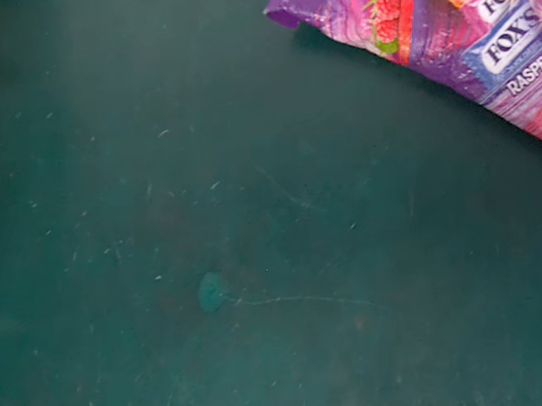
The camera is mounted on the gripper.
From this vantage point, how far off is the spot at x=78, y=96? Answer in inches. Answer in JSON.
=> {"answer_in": 11.5}
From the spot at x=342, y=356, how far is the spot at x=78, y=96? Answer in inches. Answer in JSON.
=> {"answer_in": 6.9}
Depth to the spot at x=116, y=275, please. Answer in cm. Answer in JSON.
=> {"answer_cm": 26.5}
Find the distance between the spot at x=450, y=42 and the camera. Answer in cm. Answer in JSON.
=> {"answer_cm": 20.1}
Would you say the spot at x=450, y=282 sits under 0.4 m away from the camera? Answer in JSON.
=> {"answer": true}
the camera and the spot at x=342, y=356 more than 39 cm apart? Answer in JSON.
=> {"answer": false}
